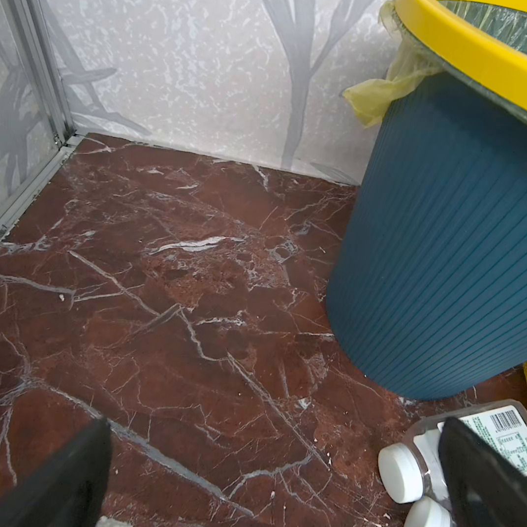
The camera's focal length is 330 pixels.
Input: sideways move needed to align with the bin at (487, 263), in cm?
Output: 13.2 cm to the right
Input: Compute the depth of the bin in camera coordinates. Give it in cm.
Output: roughly 20.1 cm
